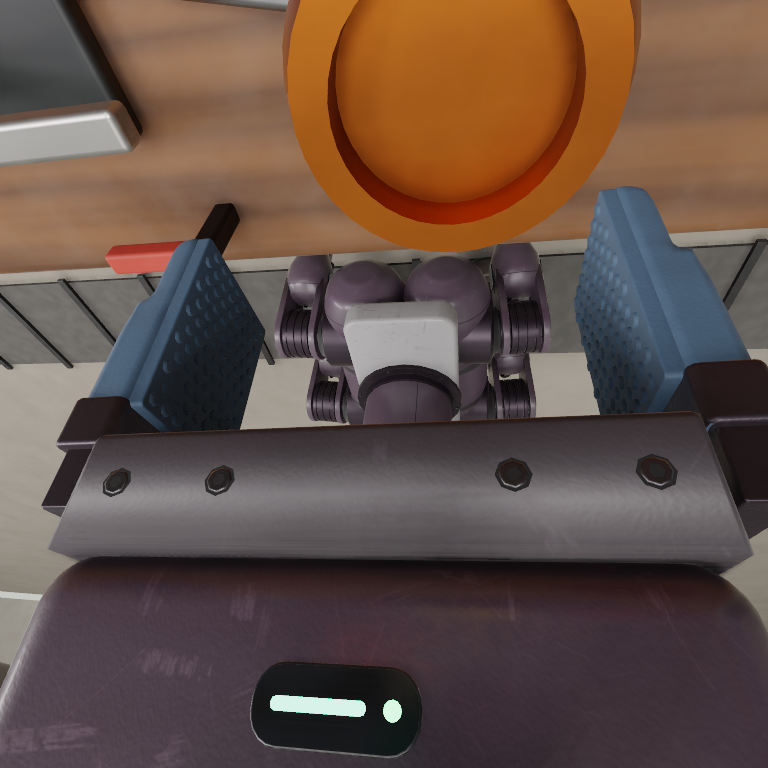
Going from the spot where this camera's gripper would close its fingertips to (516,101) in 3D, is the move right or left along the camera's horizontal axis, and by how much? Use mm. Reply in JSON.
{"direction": "right", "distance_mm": 38}

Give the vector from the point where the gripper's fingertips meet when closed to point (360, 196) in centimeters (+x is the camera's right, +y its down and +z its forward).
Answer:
(-1.3, -3.6, 3.6)

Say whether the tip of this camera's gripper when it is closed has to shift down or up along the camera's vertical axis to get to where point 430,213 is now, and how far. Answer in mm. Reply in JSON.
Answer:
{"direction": "up", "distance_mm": 34}

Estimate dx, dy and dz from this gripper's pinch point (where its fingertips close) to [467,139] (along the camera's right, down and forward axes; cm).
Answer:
(2.4, -5.4, 3.2)

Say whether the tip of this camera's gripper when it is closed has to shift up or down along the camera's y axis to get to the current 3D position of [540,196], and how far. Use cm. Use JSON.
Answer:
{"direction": "up", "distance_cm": 3.3}

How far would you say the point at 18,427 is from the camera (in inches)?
95.42

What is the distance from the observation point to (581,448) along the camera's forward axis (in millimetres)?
63

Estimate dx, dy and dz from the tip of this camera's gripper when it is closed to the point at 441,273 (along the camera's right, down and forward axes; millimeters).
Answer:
(90, -152, 636)

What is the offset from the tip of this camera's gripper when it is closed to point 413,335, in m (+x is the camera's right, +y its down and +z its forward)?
(0.043, -0.048, 0.617)

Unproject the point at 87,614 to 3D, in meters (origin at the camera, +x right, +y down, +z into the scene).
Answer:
(-0.039, 0.031, 0.061)

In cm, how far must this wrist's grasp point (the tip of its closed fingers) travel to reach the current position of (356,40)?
7.6

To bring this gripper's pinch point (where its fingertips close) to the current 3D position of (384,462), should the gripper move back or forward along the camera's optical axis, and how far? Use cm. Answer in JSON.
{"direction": "back", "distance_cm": 6.1}

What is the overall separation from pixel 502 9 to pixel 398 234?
0.072 meters

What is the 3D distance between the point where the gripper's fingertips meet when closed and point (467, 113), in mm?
68

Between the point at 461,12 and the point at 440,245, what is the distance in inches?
2.74

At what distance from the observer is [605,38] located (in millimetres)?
122

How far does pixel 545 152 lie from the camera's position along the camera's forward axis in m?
0.159

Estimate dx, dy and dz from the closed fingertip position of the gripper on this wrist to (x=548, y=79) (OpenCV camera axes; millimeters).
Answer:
(46, -64, 16)

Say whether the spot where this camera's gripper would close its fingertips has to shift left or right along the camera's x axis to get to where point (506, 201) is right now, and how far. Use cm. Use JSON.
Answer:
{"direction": "right", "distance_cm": 3.9}

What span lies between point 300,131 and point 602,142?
95 millimetres
